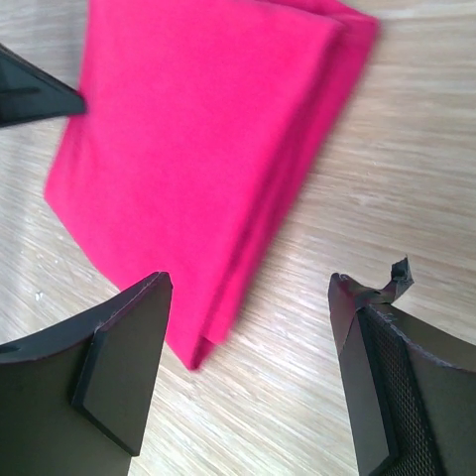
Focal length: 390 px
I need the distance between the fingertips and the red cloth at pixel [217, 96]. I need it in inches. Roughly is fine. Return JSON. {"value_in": 5}
